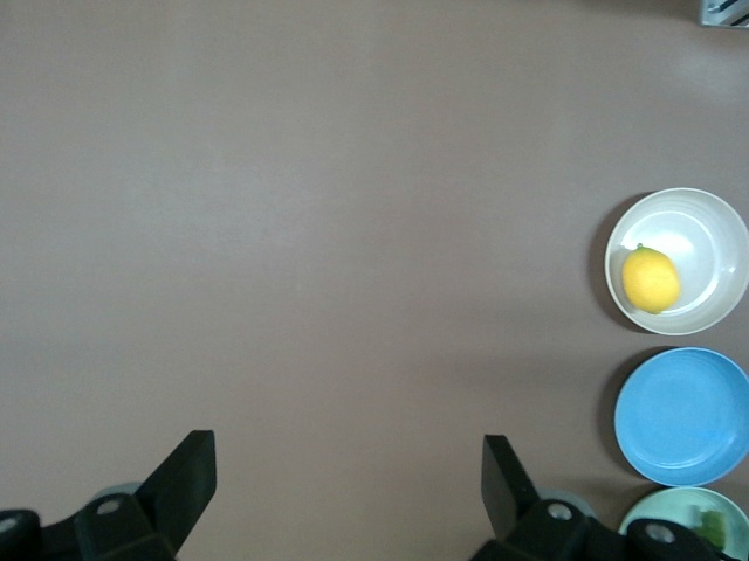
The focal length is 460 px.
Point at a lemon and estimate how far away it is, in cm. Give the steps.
Pixel: (648, 271)
Opposite edges: (627, 257), (673, 303)
Size in pixels = sqrt((673 - 627)^2 + (303 - 257)^2) = 65 px
True size: about 8.1 cm
Distance = focal length * true size / size in pixels = 460 * 8.1 / 65 = 57.3 cm
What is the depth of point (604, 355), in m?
0.63
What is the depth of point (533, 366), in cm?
63.4
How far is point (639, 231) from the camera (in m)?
0.61
